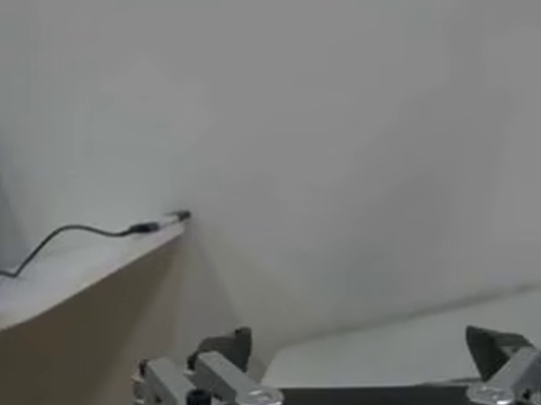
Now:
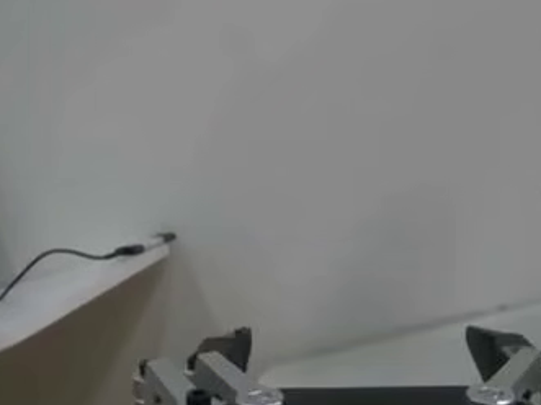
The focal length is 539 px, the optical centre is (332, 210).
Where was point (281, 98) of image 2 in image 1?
[298, 73]
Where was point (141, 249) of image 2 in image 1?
[155, 226]
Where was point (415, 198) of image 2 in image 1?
[434, 176]
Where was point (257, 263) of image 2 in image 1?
[272, 242]
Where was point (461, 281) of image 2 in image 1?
[480, 261]
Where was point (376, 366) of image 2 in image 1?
[393, 346]
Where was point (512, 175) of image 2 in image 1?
[534, 153]
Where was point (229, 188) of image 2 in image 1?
[244, 165]
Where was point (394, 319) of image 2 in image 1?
[411, 299]
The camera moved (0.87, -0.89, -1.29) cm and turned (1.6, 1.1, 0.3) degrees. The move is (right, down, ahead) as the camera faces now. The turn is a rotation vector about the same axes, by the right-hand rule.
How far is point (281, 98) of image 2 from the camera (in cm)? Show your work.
Match in image 1: (298, 73)
Lens distortion: small
Corrected for the turn = (298, 73) rotated by (-1.6, -1.1, -0.3) degrees = (287, 89)
Shift in y = 89 - 98 = -9 px, too small to triangulate
Depth ≈ 70.8 cm
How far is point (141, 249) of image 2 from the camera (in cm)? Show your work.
Match in image 1: (155, 226)
Lens distortion: small
Corrected for the turn = (155, 226) rotated by (-1.6, -1.1, -0.3) degrees = (143, 242)
Shift in y = 242 - 249 = -7 px, too small to triangulate
Depth ≈ 69.4 cm
